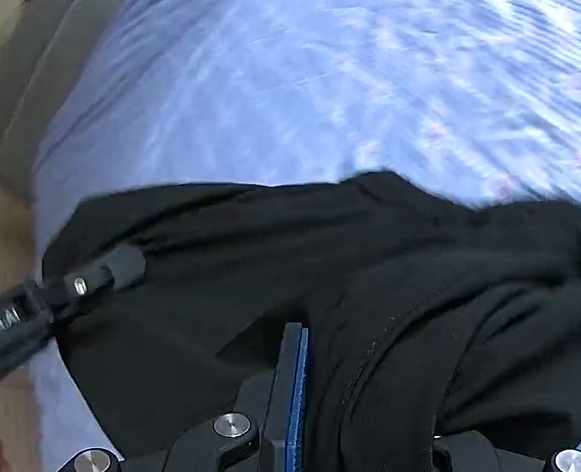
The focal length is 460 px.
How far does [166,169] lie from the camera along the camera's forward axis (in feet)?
2.384

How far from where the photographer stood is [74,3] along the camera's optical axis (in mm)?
1381

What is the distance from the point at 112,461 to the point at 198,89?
749 mm

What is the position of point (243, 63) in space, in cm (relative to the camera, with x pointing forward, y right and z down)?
(66.2, -7.5, -26.0)

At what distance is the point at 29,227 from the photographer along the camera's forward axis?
219.9 cm

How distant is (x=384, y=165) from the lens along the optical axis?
1.309ft

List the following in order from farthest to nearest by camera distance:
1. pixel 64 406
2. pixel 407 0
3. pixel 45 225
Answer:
pixel 45 225
pixel 64 406
pixel 407 0

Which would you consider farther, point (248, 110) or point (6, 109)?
point (6, 109)

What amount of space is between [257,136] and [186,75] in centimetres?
34.8

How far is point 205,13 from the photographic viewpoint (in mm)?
899

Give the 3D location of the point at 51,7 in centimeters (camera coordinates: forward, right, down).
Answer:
(138.3, -90.7, -82.4)

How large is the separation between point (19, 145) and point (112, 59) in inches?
27.58

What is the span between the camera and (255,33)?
0.678 m

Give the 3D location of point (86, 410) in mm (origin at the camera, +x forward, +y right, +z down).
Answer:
(707, -361, 306)

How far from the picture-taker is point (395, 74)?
0.424m

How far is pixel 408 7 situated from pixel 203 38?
518 mm

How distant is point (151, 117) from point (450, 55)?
0.664 meters

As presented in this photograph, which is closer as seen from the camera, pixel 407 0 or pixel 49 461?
pixel 407 0

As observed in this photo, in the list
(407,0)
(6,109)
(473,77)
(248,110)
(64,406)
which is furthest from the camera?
(6,109)

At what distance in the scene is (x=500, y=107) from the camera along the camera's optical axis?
32.8 cm

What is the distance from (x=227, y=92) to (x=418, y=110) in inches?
14.27

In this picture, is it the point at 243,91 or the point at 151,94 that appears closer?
the point at 243,91

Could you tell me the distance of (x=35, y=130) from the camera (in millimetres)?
1551
